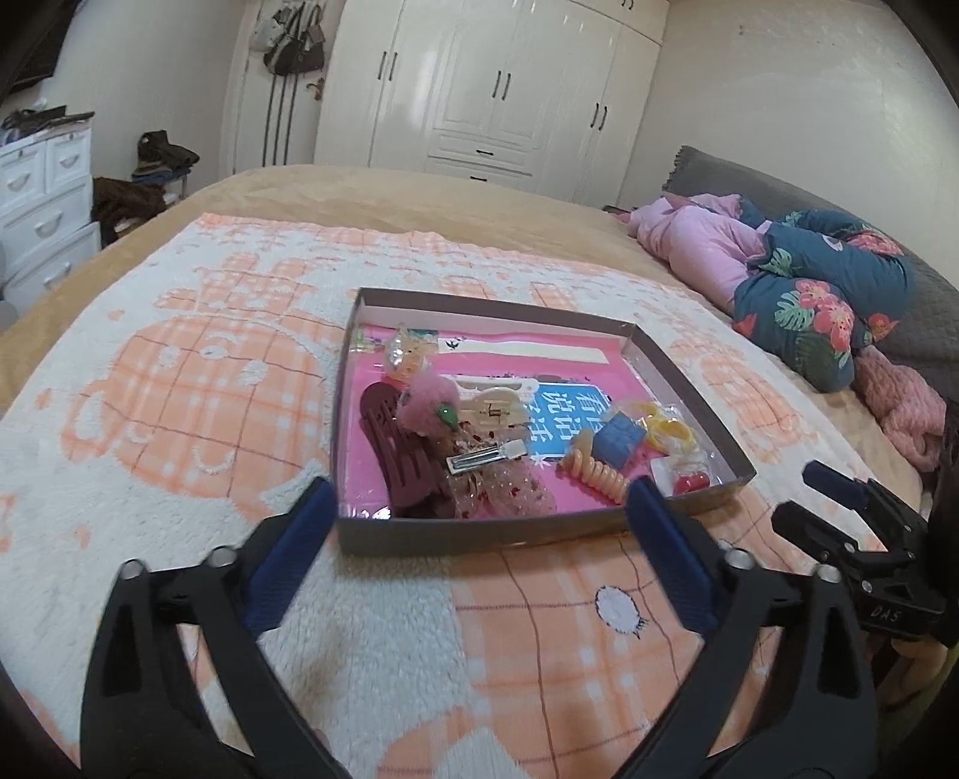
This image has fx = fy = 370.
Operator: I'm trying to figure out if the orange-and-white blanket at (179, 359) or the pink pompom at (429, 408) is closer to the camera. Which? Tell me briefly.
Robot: The pink pompom, by the look of it.
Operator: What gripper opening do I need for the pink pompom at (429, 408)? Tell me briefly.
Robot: Roughly 0.032 m.
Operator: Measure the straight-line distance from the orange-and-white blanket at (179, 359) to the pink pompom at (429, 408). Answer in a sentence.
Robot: My estimate is 0.219 m.
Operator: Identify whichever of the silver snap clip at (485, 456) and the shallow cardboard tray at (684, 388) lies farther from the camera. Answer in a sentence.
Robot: The shallow cardboard tray is further.
